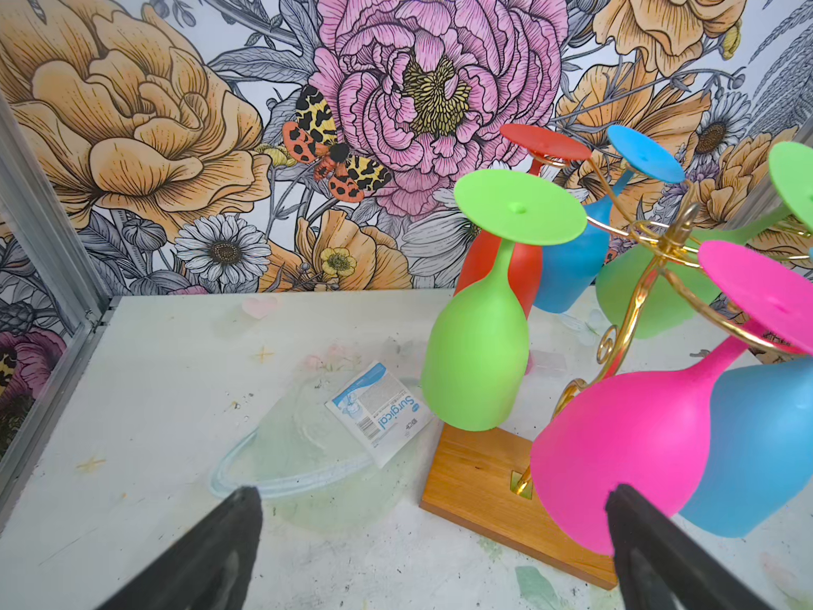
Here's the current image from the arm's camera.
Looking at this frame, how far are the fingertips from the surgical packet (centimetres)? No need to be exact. Around 39 centimeters
